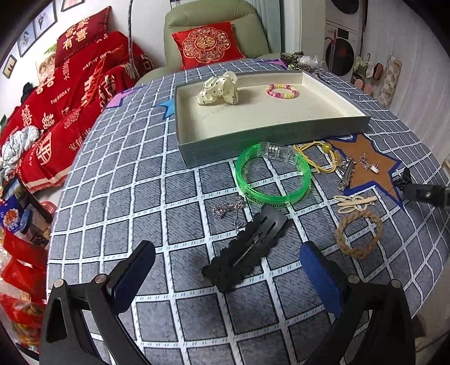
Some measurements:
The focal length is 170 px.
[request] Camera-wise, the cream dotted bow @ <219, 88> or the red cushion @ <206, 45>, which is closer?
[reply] the cream dotted bow
